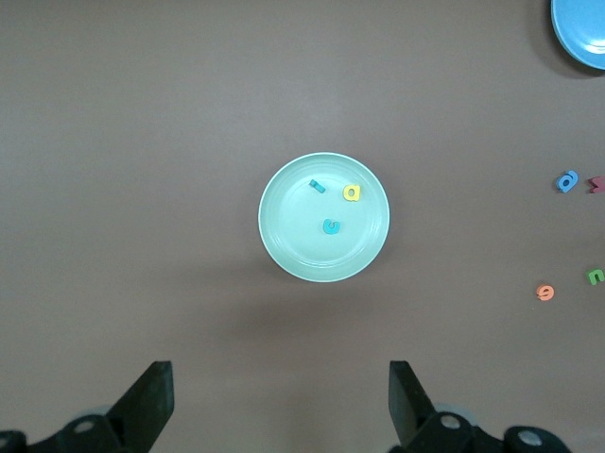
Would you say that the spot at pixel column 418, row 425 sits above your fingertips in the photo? no
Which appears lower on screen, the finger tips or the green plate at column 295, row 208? the finger tips
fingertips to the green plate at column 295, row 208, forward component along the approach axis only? 40.7 centimetres
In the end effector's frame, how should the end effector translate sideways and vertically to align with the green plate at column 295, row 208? 0.6 centimetres to the left / 6.1 centimetres up
